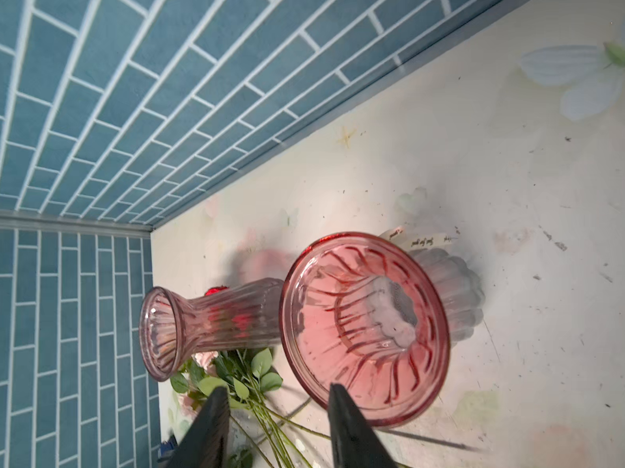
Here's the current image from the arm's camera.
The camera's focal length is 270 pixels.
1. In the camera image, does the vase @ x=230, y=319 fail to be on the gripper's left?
No.
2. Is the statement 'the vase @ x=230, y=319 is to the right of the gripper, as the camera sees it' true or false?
False.
